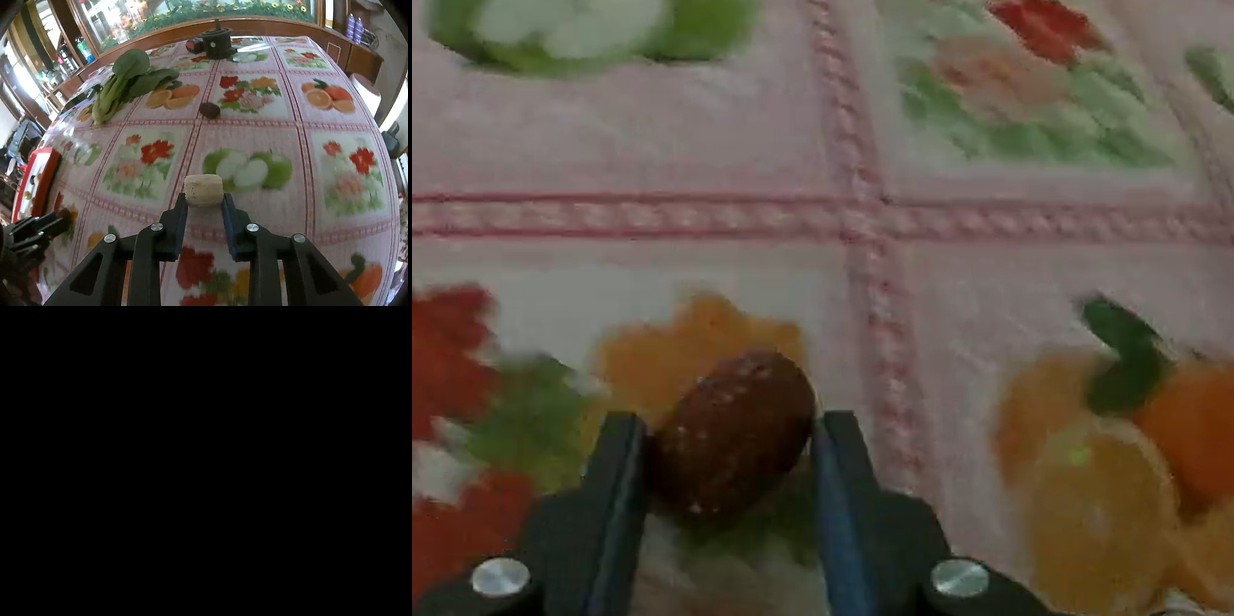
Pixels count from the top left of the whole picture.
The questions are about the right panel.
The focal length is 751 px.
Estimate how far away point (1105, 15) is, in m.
0.228
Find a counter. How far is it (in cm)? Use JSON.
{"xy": [613, 159], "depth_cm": 16.0}
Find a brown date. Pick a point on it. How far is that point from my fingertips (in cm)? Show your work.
Where the fingertips would meet: at (725, 436), depth ~ 13.1 cm
Brown date: at (732, 433), depth ~ 11.3 cm
Ahead = object depth - fingertip depth = 11.3 - 13.1 = -1.8 cm
Right of the fingertips ~ 0.1 cm
Down from the fingertips ~ -0.5 cm
Total distance = sqrt(ahead**2 + right**2 + down**2) = sqrt((-1.8)**2 + 0.1**2 + (-0.5)**2) = 1.9 cm
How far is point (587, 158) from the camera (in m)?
0.160
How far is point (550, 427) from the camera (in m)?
0.128
